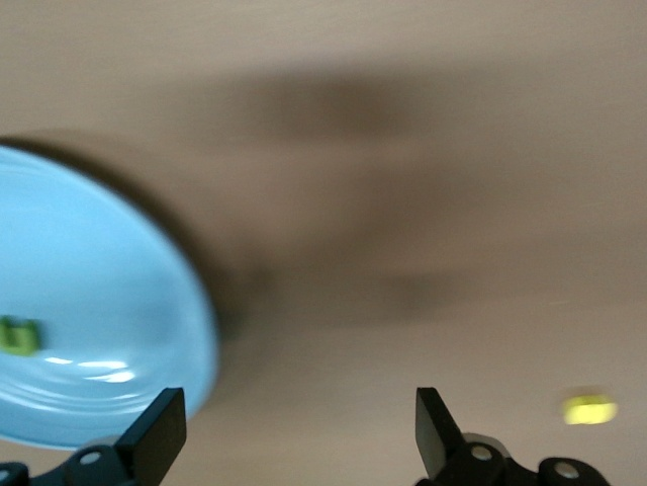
**Question:** From the gripper's point of view, is the blue plate at (91, 303) more than 0.05 m off center from its aim line? Reply YES or NO.
**Answer:** YES

**Question:** Would the gripper's fingertips need to travel 0.1 m or less in a straight line to reach the small green letter? Reply YES or NO.
**Answer:** NO

